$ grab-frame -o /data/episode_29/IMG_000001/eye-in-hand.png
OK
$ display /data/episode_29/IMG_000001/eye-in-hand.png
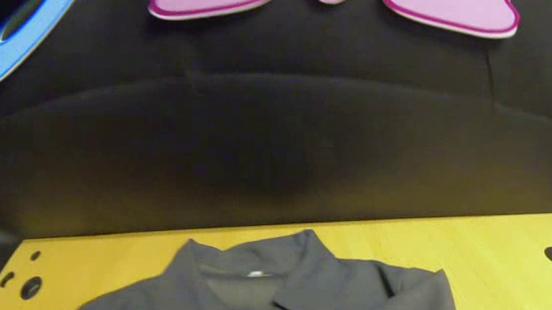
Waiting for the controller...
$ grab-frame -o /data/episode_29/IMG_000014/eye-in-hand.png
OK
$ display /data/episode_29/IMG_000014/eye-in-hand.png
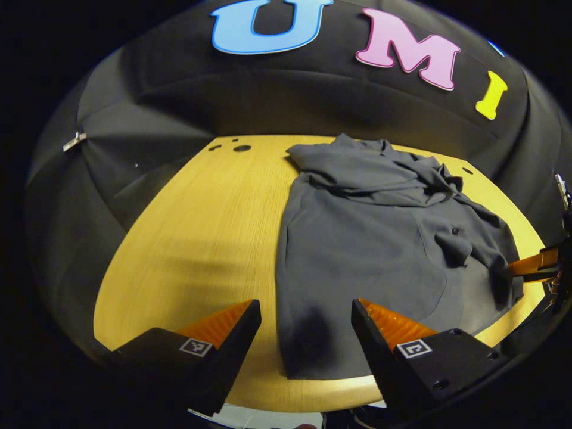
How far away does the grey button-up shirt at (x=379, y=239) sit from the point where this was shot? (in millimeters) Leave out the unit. 241
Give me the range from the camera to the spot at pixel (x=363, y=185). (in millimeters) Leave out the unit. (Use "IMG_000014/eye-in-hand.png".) 294
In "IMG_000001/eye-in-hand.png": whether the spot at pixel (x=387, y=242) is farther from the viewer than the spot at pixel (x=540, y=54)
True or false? true
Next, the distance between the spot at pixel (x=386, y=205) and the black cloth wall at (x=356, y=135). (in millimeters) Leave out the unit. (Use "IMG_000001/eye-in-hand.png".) 143
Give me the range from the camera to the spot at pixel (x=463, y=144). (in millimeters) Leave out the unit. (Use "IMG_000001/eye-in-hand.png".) 347
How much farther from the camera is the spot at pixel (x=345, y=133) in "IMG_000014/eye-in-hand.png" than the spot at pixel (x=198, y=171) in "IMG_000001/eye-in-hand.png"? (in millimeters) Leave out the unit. 193
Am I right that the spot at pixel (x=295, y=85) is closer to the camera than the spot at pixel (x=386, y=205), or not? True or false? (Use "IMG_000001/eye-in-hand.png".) true
